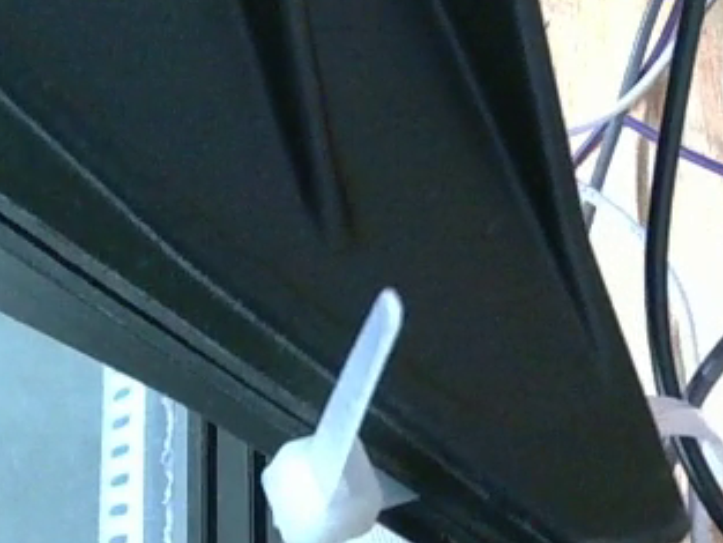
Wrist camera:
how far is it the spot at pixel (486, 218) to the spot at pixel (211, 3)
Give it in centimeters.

3.0 centimeters

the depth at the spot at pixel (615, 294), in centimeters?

17.5 centimeters

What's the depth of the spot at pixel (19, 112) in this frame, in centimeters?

6.8 centimeters

